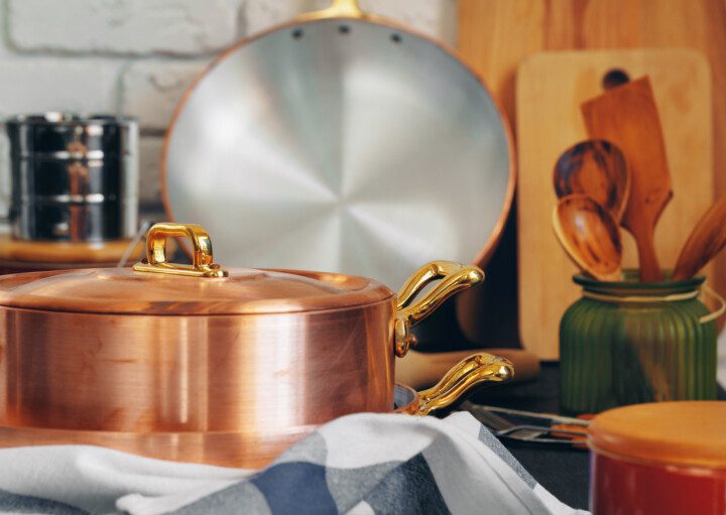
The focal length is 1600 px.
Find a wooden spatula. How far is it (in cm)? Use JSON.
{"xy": [641, 157], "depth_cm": 127.6}
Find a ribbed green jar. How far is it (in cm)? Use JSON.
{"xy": [636, 344], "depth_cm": 121.3}
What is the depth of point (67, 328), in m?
0.927
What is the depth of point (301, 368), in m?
0.938
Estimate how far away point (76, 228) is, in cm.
144.6
